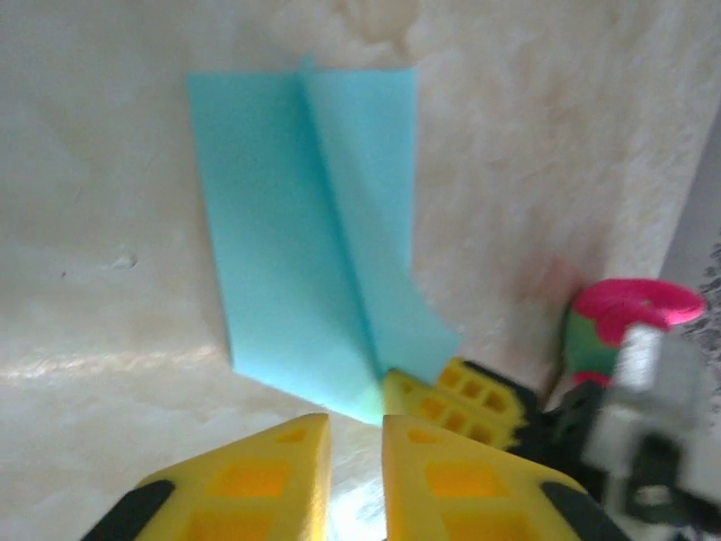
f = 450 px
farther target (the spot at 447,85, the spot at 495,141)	The spot at 495,141.
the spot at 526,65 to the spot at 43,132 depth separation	13 centimetres.
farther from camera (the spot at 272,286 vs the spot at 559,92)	The spot at 559,92.
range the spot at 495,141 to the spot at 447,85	5 centimetres.
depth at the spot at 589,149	32 centimetres.
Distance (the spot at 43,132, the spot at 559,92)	27 centimetres.
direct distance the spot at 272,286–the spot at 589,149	28 centimetres.
